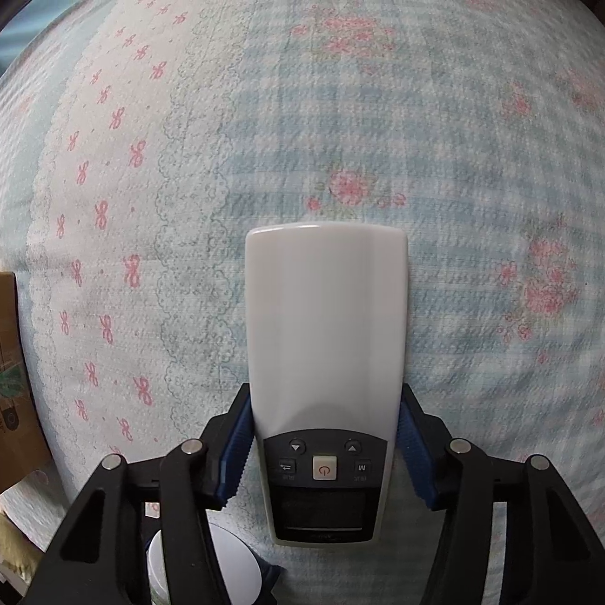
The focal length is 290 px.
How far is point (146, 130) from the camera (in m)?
0.103
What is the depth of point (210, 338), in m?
0.117
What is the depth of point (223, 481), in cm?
6.7
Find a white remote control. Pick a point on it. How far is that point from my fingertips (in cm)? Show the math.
Where the fingertips would meet: pixel (326, 397), depth ≈ 12.9 cm
White remote control: pixel (326, 288), depth ≈ 9.5 cm
Forward = object depth - fingertip depth = 9.5 - 12.9 = -3.4 cm
Right of the fingertips ≈ 0.0 cm
Down from the fingertips ≈ -4.6 cm
Straight-line distance = sqrt(forward^2 + right^2 + down^2) = sqrt((-3.4)^2 + 0.0^2 + (-4.6)^2) = 5.7 cm
